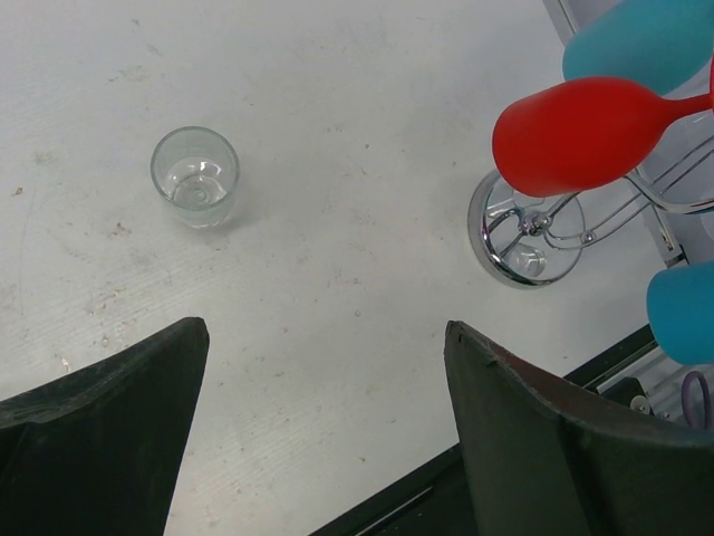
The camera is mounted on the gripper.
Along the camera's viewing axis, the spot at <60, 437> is 7.2 centimeters out.
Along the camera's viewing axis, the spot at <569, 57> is 39.6 centimeters out.
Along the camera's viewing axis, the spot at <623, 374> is 59.8 centimeters out.
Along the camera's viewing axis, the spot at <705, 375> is 63.4 centimeters out.
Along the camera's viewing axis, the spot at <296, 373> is 48.8 centimeters out.
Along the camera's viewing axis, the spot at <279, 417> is 47.8 centimeters out.
